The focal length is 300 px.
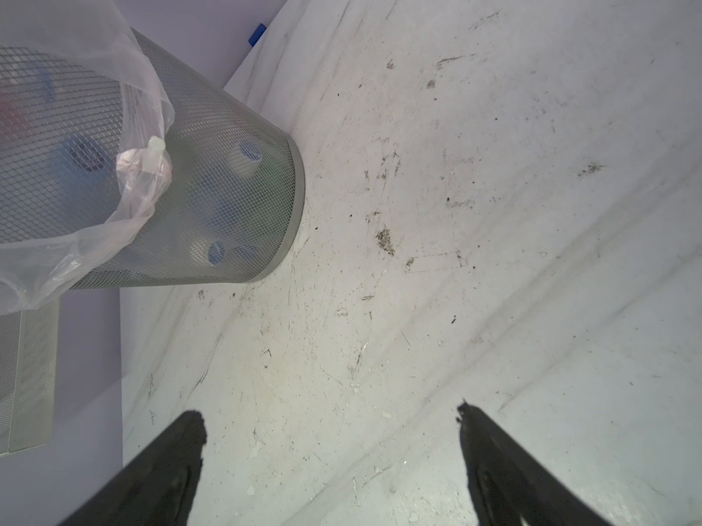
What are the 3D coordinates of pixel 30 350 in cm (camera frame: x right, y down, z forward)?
(-58.9, 15.0, 49.7)

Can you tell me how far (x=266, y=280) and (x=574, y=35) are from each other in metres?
0.366

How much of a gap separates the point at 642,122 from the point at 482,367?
0.588 feet

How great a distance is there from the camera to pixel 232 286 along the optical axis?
43.7 centimetres

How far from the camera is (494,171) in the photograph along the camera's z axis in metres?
0.241

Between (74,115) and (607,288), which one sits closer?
(74,115)

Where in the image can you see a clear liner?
(25, 273)

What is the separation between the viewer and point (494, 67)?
24.7 centimetres

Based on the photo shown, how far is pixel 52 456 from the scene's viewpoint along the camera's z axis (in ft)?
1.897

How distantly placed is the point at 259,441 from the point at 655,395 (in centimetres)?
37.0

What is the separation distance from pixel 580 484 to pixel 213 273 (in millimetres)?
342

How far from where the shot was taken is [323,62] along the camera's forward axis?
362mm

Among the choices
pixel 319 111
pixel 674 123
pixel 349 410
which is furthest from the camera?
pixel 319 111

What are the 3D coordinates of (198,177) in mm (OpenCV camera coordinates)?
(-134, -70, 245)

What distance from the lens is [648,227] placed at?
0.191 meters

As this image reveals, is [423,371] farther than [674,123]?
Yes

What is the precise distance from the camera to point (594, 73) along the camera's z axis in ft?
0.690

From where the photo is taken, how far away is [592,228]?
0.205 meters
